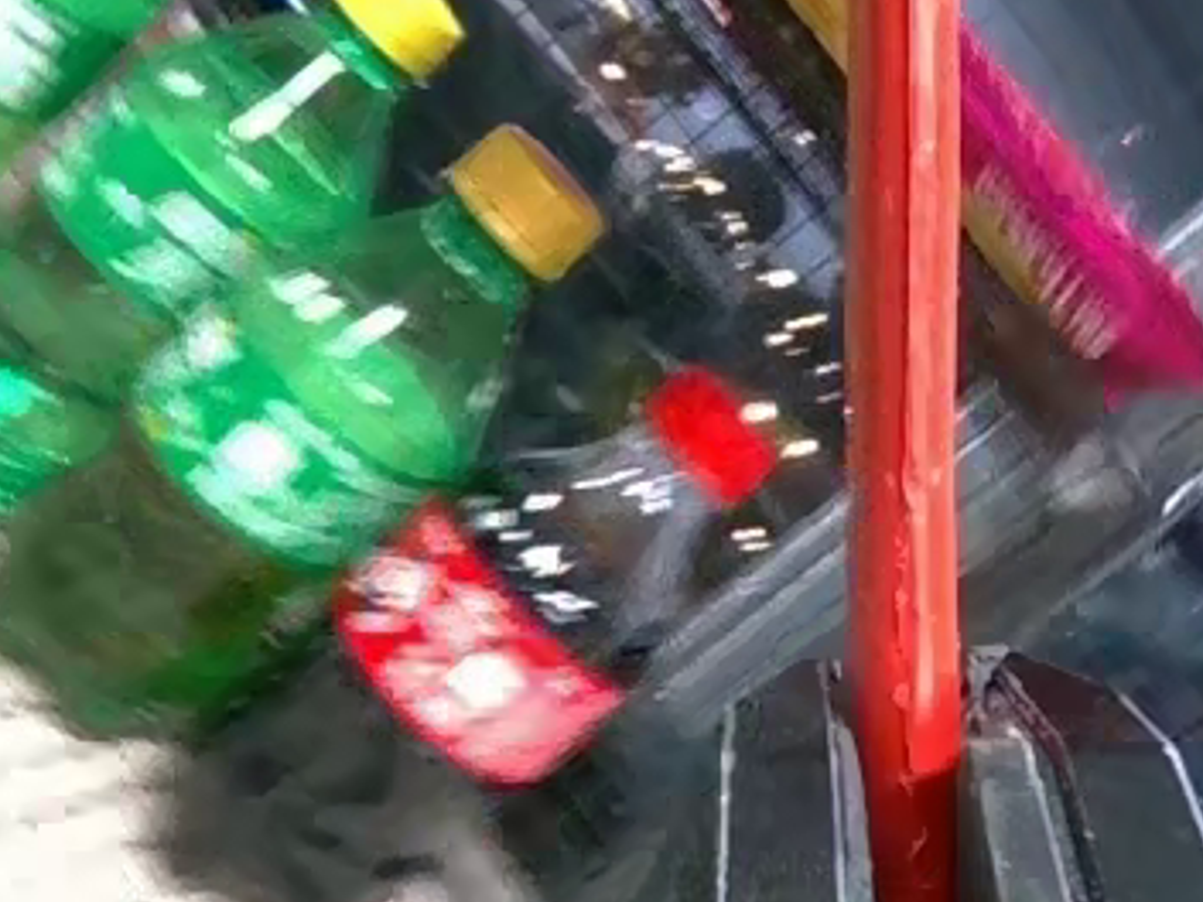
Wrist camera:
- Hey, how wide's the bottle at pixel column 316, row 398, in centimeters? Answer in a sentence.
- The width across the bottle at pixel column 316, row 398 works out to 5.4cm.
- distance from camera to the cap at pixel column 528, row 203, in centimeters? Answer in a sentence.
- The camera sees the cap at pixel column 528, row 203 at a depth of 26.6cm.
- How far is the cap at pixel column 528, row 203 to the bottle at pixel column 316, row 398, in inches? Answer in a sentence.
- The actual distance between the cap at pixel column 528, row 203 and the bottle at pixel column 316, row 398 is close to 2.2in.
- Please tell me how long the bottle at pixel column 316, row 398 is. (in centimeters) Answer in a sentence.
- Taking its longest dimension, the bottle at pixel column 316, row 398 measures about 14.8cm.
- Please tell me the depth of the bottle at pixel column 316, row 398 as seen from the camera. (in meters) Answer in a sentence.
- From the lens, the bottle at pixel column 316, row 398 is about 0.254m away.
